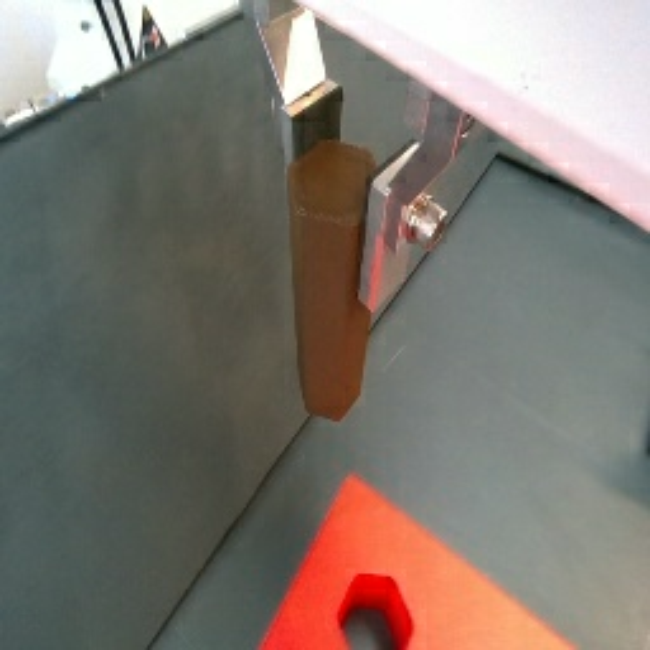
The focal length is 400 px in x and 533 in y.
Which object lies further away from the lens, point (592,239) or point (128,567)?
point (592,239)

Point (250,77) vs point (163,110): is the first one farther from the camera?
yes

From where this photo was taken, how far away is point (125,364), in mm? No need to be exact. Spell it out.
two hundred twenty-six millimetres

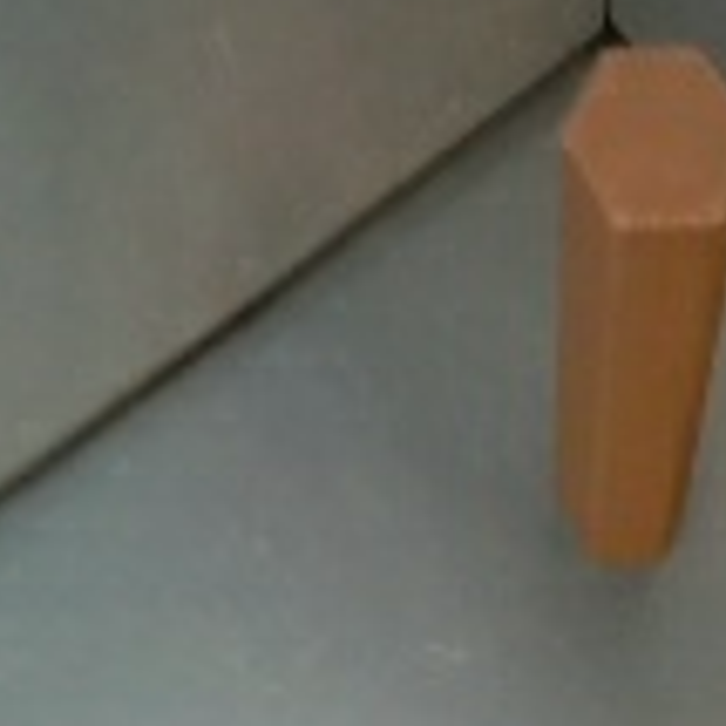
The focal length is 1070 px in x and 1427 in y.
Point (417,91) vs point (600,552): is the first one farther from the camera?
yes

From where this photo was taken, how far away is point (50,234), in mm? No need to be exact. Spell it out.
two hundred sixty-five millimetres

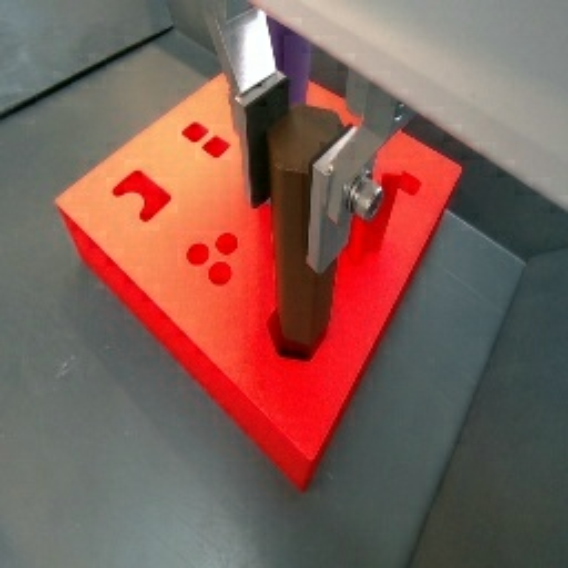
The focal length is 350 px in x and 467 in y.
Point (274,362) vs point (240,74): is the first one farther from the camera?
yes

From where this photo was taken, how far away is point (143,251), in mm? No need to be exact. Spell it out.
two hundred twenty-seven millimetres

